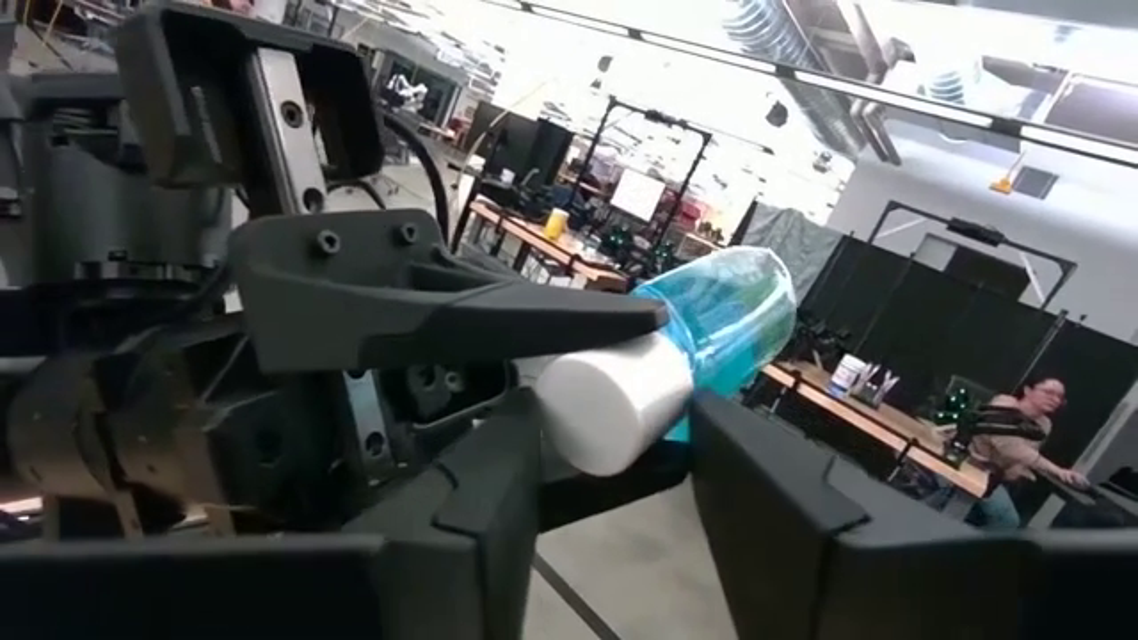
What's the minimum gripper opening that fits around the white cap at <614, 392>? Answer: 26 mm
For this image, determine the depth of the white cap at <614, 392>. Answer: 93 mm
